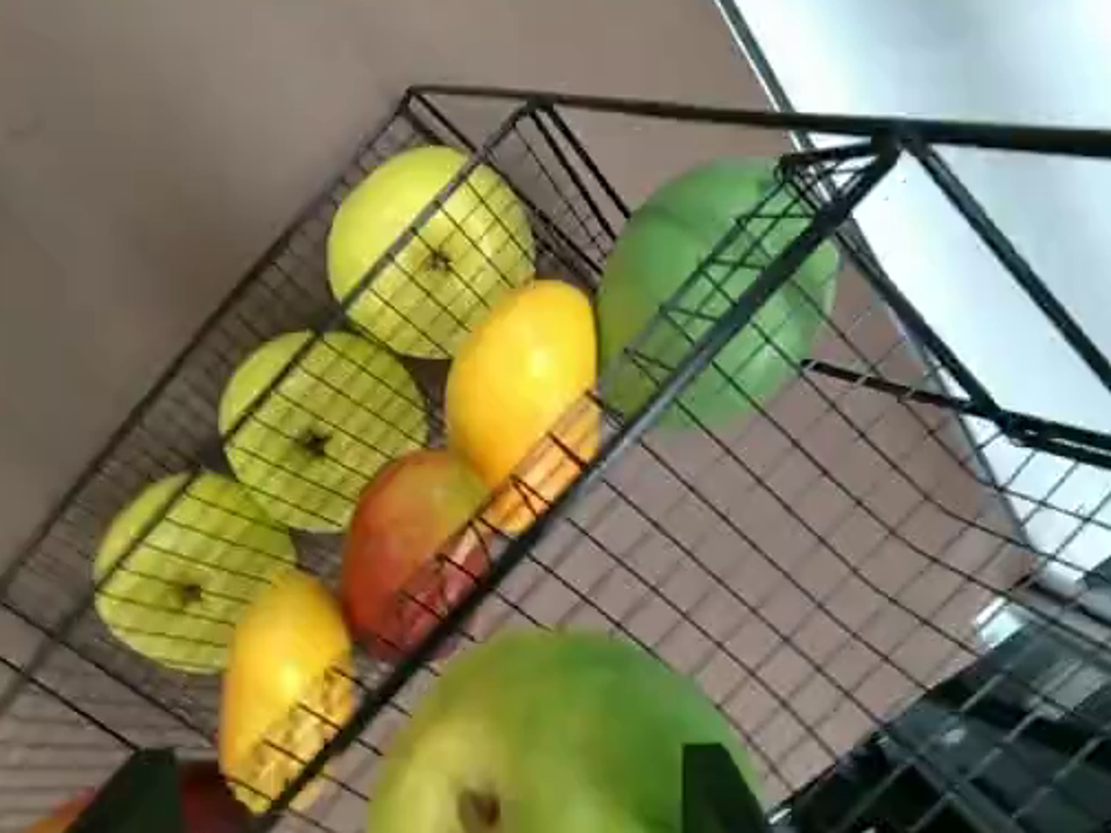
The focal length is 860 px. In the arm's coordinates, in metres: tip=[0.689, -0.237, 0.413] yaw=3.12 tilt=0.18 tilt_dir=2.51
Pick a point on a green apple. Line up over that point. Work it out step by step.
Green apple: pixel (536, 820)
Going straight down, the gripper lands at: (411, 591)
Gap right in the image ≈ 0.016 m
Gap up in the image ≈ -0.010 m
Image right, in the arm's axes = (cos(yaw), sin(yaw)) = (cos(3.12), sin(3.12)) = (-1.000, 0.022)
Image up, in the arm's axes = (-sin(yaw), cos(yaw)) = (-0.022, -1.000)
Move = gap right * image right + gap up * image up = 0.016 * (-1.000, 0.022) + (-0.010) * (-0.022, -1.000) = (-0.016, 0.010) m
Target = tip + move = (0.689, -0.237) + (-0.016, 0.010) = (0.673, -0.227) m
Distance to move = sqrt((-0.016)^2 + 0.010^2) = 0.019 m
Already lined up (within 0.02 m)? 0.019 < 0.02, so yes
